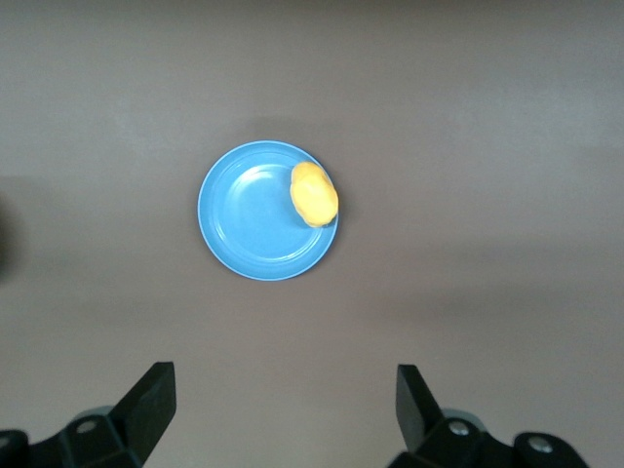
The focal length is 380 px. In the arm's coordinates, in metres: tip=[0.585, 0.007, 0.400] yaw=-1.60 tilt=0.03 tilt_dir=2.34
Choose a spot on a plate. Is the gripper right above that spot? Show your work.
Plate: at (252, 228)
Spot straight below the gripper: (310, 239)
Gap right in the image ≈ -0.086 m
Gap up in the image ≈ 0.017 m
Image right, in the arm's axes = (cos(yaw), sin(yaw)) = (cos(-1.60), sin(-1.60)) = (-0.029, -1.000)
Image up, in the arm's axes = (-sin(yaw), cos(yaw)) = (1.000, -0.029)
Move = gap right * image right + gap up * image up = -0.086 * (-0.029, -1.000) + 0.017 * (1.000, -0.029) = (0.019, 0.086) m
Target = tip + move = (0.585, 0.007) + (0.019, 0.086) = (0.604, 0.093) m
Length of the move = sqrt(0.019^2 + 0.086^2) = 0.088 m
Lined up (within 0.02 m)? 0.088 >= 0.02, so no
